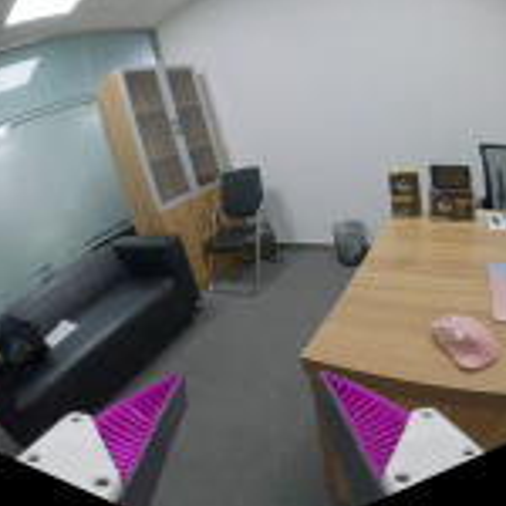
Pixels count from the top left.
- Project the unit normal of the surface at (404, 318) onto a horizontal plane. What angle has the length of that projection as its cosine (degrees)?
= 90
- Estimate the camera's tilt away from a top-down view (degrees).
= 68
